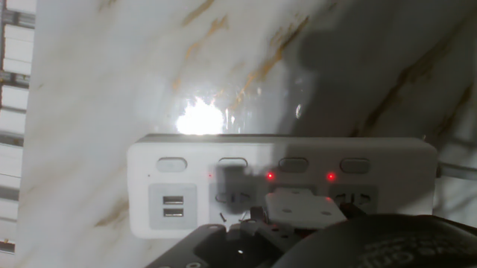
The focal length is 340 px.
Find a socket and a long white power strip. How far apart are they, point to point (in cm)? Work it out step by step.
Socket: pixel (358, 194), depth ≈ 20.5 cm
Long white power strip: pixel (201, 177), depth ≈ 20.2 cm
Gap across the image ≈ 9.6 cm
Depth gap = 20.5 - 20.2 = 0.3 cm
Straight-line distance = sqrt(gap across the image^2 + depth gap^2) = sqrt(9.6^2 + 0.3^2) = 9.6 cm
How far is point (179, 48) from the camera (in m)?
0.251
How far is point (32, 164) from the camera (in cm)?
26.4
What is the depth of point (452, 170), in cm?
26.4
